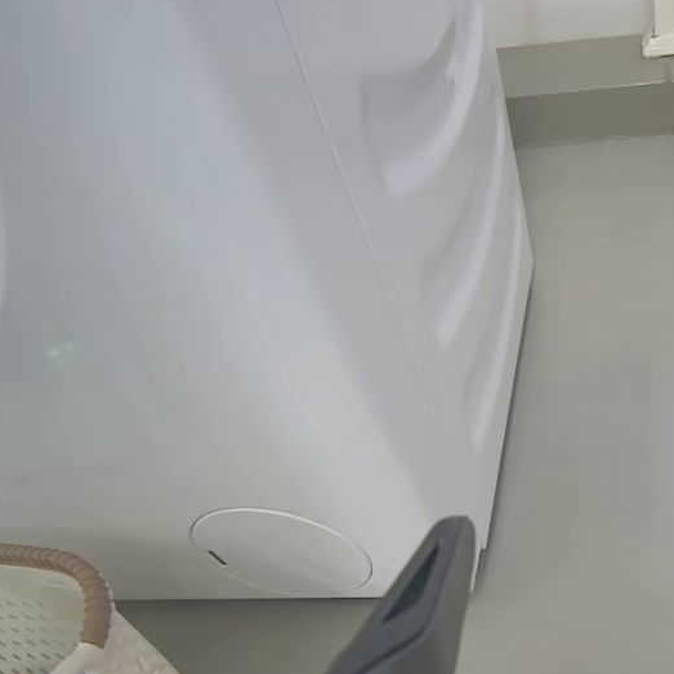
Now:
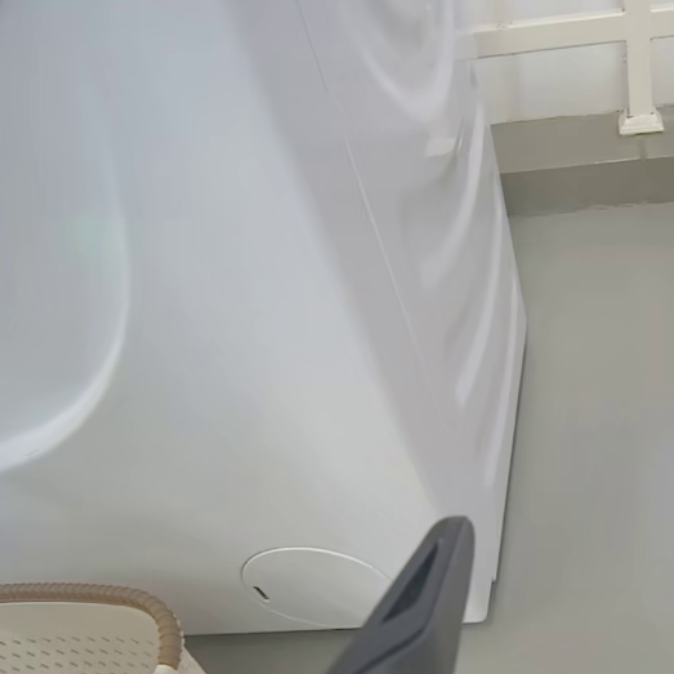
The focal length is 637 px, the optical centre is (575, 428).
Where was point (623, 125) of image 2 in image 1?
[647, 46]
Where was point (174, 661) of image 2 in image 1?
[100, 639]
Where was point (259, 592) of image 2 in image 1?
[214, 556]
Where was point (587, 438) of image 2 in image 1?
[594, 392]
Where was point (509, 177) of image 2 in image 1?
[517, 102]
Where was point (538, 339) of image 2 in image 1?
[544, 282]
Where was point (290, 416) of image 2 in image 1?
[221, 353]
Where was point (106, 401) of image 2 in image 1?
[2, 330]
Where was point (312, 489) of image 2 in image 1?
[259, 442]
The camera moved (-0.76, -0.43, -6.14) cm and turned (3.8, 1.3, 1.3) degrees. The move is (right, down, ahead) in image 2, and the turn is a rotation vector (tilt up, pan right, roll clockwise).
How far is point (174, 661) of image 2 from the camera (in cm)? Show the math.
Same point in image 1: (100, 639)
Lens distortion: too large to triangulate
Estimated depth ~ 33.7 cm
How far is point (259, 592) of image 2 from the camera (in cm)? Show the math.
Same point in image 1: (214, 556)
Lens distortion: small
Without the rotation = (214, 556) rotated by (-3.8, -1.3, -1.3) degrees = (192, 611)
Disparity in x = 192 - 259 = -67 px
Pixels from centre = 192 - 575 = -383 px
Depth = (focal length * move right - pixels from centre * move ahead) / disparity = (637 * (-0.76) - (-383) * (-6.14)) / (-67) = (-484.12 - 2351.62) / (-67) = -2835.74 / (-67) = 42.3 cm
